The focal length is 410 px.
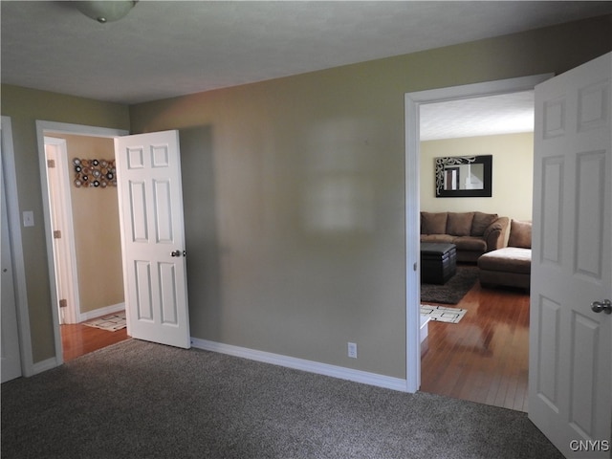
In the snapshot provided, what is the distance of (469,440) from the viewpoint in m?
2.33

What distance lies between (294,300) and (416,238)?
112cm

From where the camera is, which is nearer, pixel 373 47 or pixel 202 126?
pixel 373 47

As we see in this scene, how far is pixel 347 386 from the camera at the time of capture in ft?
9.90

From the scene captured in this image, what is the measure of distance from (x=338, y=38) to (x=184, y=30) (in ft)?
2.85

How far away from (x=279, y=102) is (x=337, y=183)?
2.67ft

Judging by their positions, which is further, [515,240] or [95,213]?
[515,240]

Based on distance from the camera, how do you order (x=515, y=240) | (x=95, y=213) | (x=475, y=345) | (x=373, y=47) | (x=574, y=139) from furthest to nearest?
(x=515, y=240)
(x=95, y=213)
(x=475, y=345)
(x=373, y=47)
(x=574, y=139)

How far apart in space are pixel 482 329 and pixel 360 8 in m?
3.35

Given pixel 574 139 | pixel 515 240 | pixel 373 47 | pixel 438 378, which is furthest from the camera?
pixel 515 240

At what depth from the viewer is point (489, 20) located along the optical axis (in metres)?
2.19

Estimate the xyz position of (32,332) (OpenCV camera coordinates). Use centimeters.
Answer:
(-226, 85, 337)

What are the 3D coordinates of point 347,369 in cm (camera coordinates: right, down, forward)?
(32, 108, 315)

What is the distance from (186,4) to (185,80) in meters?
1.37

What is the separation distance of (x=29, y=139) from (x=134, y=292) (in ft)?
5.38

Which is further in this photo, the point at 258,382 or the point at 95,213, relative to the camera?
the point at 95,213

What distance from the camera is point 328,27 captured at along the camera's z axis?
222 cm

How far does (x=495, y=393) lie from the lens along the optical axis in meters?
2.84

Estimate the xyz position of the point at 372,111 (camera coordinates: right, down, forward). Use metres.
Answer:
(0.47, -0.83, 2.89)

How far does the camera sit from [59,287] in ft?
15.6

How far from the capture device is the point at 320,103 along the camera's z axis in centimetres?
308

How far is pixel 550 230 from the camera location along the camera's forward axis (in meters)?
2.21

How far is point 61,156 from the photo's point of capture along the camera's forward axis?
4.54 metres
